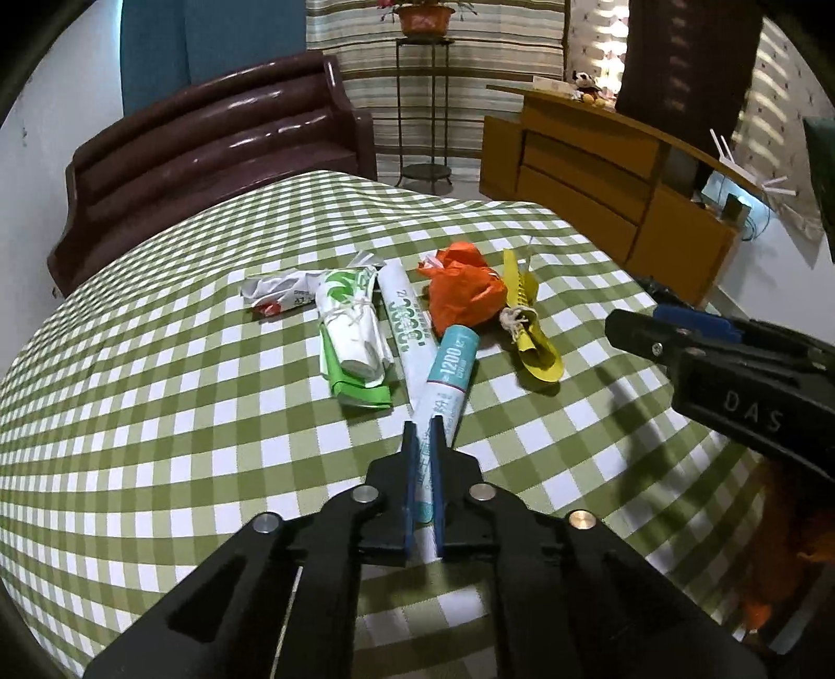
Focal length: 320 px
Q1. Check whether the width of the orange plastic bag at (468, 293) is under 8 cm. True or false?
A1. true

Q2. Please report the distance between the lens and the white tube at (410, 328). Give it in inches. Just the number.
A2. 6.6

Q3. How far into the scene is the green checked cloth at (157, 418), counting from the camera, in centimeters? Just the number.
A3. 13.6

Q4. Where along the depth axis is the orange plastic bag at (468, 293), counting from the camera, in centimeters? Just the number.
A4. 15.1

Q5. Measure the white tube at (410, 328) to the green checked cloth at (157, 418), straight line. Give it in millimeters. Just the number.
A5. 160

